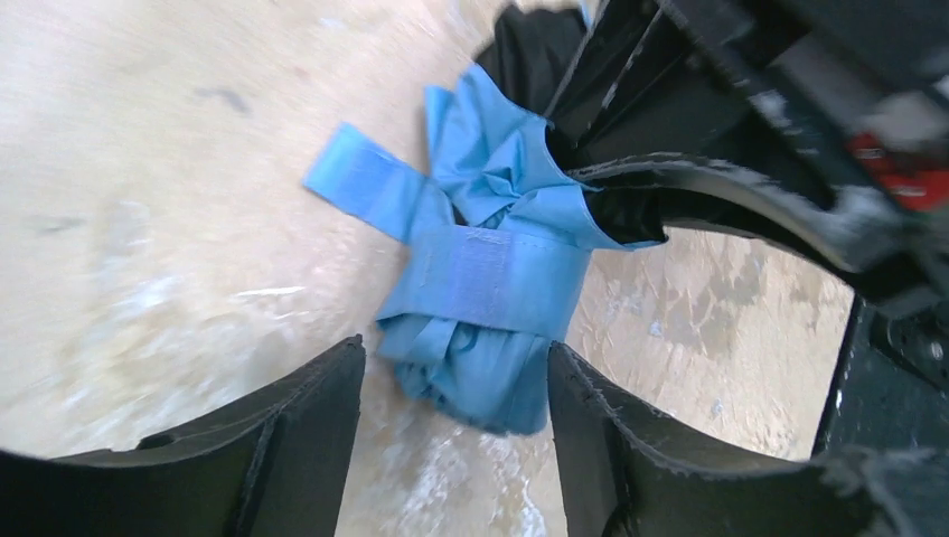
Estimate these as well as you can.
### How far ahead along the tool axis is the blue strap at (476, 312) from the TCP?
approx. 0.3 in

